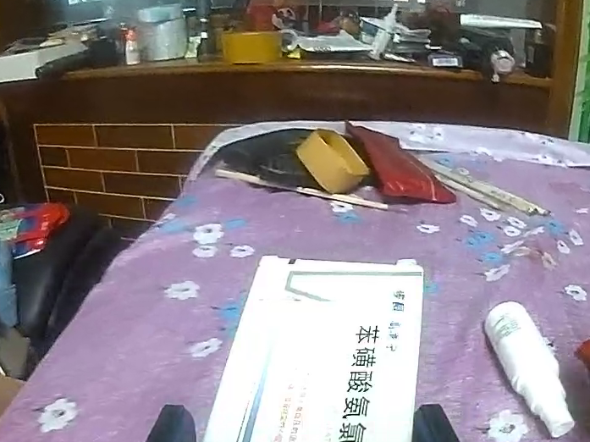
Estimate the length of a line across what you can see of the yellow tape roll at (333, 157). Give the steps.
Real span: about 7.1 cm
Edge pixels: (309, 134), (353, 189)
Span in pixels = sqrt((353 - 309)^2 + (189 - 134)^2) = 70 px
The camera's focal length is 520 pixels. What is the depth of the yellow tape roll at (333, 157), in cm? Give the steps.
Distance from the camera = focal length * real span / span in pixels = 520 * 7.1 / 70 = 52.7 cm
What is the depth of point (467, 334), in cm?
33.1
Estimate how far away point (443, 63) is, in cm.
81.4
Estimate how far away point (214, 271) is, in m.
0.395
